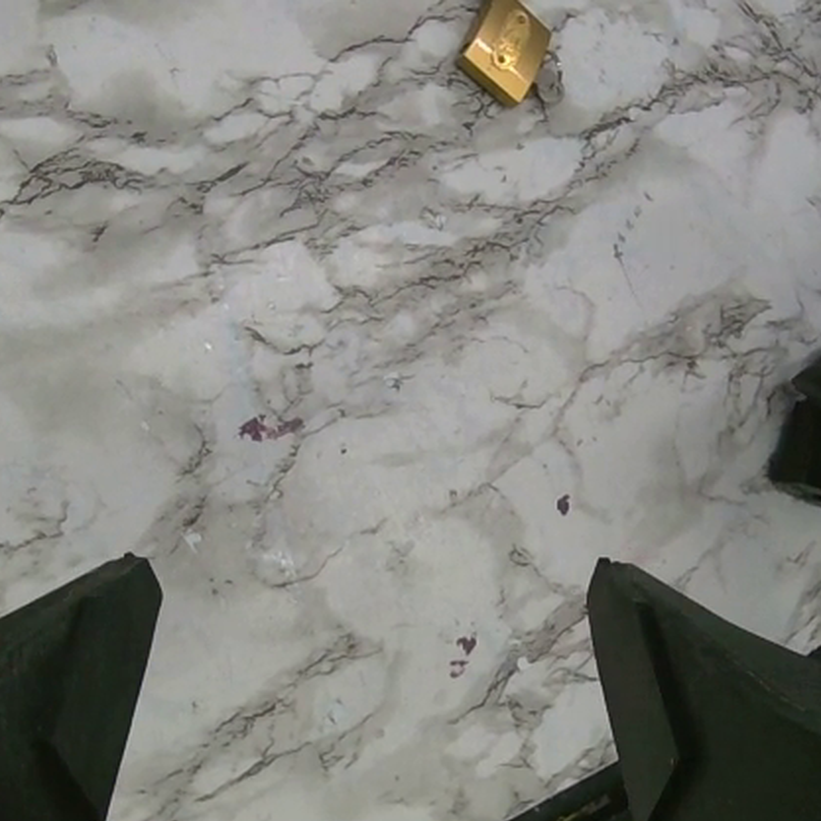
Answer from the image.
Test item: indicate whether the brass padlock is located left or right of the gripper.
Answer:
right
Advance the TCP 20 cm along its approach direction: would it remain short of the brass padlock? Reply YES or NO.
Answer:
YES
